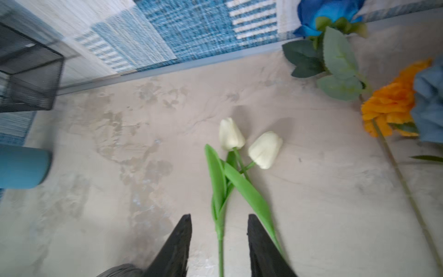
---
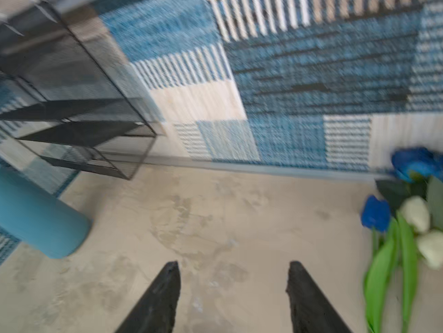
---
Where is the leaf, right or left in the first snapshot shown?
right
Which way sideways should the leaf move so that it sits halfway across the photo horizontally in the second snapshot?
left
